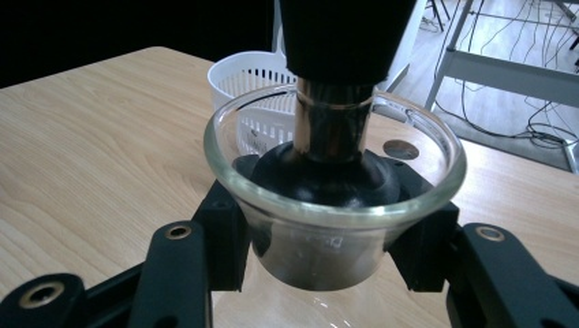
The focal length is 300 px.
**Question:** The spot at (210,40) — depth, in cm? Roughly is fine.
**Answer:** Roughly 150 centimeters.

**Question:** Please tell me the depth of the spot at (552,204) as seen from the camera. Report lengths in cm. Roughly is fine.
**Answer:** Roughly 32 centimeters.

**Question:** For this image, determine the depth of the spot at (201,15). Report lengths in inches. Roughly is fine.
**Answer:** Roughly 55 inches.

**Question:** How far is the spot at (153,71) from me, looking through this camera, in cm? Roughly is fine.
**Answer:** Roughly 52 centimeters.

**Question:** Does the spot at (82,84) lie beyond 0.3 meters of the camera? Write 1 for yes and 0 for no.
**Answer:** 1

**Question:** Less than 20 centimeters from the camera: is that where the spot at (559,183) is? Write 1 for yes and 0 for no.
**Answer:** 0

